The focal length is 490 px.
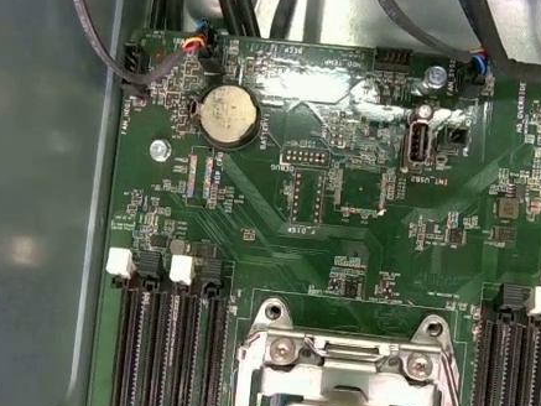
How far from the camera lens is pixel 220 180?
0.579 feet

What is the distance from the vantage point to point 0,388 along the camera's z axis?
13.1 centimetres

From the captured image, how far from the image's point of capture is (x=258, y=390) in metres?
0.163

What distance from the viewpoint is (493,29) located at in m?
0.139

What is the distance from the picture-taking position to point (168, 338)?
0.169 meters

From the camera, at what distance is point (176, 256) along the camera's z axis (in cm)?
15.6

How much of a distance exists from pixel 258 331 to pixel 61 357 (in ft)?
0.210

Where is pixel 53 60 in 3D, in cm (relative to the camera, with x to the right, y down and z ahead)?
(-6.0, -4.0, 14.5)

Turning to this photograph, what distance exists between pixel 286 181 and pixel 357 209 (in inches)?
1.05

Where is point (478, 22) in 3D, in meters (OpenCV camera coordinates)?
(0.058, -0.050, 0.135)

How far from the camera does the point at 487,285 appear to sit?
0.163 meters

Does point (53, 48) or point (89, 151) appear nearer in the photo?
point (53, 48)

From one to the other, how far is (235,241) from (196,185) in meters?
0.025

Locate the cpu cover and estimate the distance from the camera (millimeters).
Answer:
(311, 378), 158 millimeters

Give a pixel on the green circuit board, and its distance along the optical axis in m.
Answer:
[323,234], 0.171 m

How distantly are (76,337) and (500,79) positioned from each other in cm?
17.2

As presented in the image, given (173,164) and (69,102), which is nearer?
(69,102)

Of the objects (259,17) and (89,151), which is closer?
(89,151)

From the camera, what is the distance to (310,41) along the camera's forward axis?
7.66 inches

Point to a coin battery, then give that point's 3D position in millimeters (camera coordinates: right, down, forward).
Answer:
(228, 115), at (-14, -30, 172)
